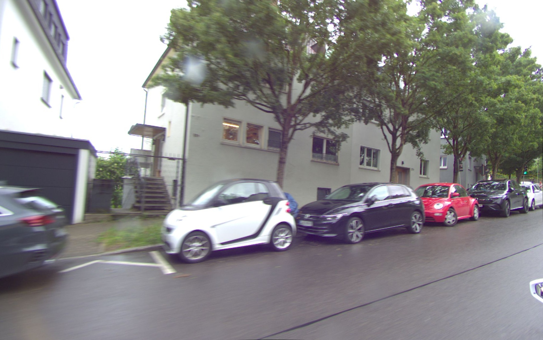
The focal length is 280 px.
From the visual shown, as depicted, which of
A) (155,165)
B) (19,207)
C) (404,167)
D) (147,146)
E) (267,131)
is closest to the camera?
(19,207)

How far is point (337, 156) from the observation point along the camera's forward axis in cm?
1599

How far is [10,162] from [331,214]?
963cm

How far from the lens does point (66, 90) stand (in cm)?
1761

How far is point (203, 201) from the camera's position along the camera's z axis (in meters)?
5.67

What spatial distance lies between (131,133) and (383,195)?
1417 cm

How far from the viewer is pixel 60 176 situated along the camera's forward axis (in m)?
9.04

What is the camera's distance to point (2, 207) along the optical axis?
375cm

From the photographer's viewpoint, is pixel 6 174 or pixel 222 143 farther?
pixel 222 143

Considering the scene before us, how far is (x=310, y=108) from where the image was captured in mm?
9755

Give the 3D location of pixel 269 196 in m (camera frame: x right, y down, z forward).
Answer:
(-0.08, 0.51, 6.11)

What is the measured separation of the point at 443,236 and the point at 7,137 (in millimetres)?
14071

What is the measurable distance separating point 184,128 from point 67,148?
3933 mm

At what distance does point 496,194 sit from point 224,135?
13.0 metres

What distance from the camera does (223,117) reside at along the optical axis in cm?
1202

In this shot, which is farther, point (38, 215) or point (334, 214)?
point (334, 214)

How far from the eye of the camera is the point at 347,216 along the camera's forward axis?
6784 millimetres

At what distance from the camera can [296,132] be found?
14.2 metres

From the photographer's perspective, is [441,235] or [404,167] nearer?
[441,235]

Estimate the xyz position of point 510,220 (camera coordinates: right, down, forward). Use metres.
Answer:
(8.78, 1.71, 10.31)

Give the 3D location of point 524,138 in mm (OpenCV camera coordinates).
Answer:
(22375, -2908, 24863)

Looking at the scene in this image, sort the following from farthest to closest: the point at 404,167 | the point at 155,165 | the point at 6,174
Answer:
1. the point at 404,167
2. the point at 155,165
3. the point at 6,174

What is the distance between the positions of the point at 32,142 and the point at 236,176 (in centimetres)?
695
